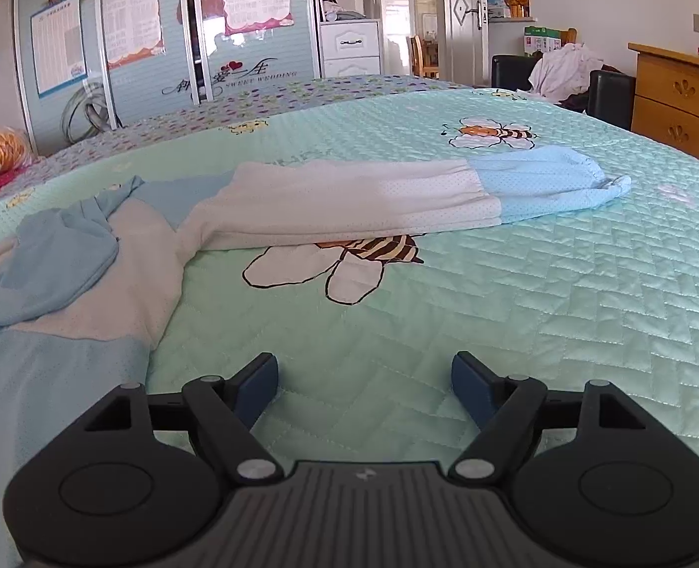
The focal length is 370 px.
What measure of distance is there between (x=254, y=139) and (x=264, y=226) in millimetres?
343

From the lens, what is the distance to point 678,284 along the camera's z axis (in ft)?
0.527

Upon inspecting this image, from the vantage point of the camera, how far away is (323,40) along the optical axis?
6.282 ft

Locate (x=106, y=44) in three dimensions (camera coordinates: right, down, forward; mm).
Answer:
(-1544, -1462, 1569)

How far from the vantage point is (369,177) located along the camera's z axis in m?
0.312

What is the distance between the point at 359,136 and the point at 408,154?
11.3cm

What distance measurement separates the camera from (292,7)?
5.759 feet

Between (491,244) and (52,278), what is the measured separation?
32.4cm

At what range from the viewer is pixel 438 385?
0.138 meters

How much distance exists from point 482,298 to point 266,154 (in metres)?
0.361

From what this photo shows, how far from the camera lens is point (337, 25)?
1871 mm

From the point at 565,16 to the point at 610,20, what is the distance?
366mm

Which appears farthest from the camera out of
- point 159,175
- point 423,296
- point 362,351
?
point 159,175

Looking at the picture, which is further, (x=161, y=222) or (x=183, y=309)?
(x=161, y=222)

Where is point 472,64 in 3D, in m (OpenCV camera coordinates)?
(0.848, -1.545, 2.179)

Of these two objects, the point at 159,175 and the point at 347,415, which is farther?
the point at 159,175

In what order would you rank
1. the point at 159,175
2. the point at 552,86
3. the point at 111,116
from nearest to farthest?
the point at 159,175, the point at 552,86, the point at 111,116

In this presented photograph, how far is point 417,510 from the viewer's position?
1.92 inches

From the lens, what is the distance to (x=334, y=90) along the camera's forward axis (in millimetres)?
994

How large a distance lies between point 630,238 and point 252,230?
10.68 inches

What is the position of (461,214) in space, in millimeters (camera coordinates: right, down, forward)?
(73, -46, 233)

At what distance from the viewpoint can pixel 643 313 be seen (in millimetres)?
148

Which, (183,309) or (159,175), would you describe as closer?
(183,309)
